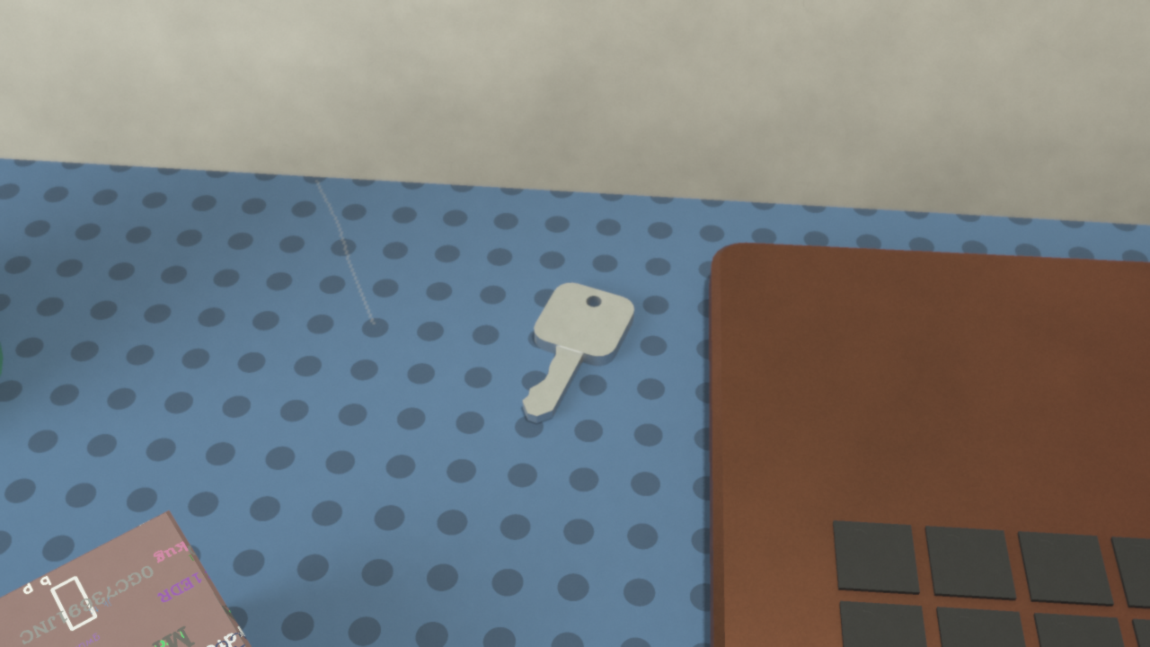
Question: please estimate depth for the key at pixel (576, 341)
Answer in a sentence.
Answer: The range from the camera to the key at pixel (576, 341) is 311 mm.

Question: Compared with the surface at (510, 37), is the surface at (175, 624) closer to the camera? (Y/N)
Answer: Y.

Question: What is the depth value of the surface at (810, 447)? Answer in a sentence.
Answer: The distance from the camera to the surface at (810, 447) comes out to 278 mm.

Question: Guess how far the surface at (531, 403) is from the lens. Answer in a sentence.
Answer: Along the camera's viewing axis, the surface at (531, 403) is 299 mm out.

